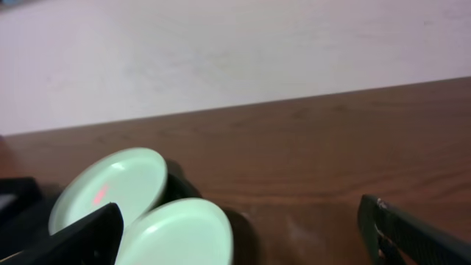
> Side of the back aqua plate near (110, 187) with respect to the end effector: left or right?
Left
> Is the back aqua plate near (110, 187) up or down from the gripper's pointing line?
Down
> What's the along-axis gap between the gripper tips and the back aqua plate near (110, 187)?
26.1 centimetres
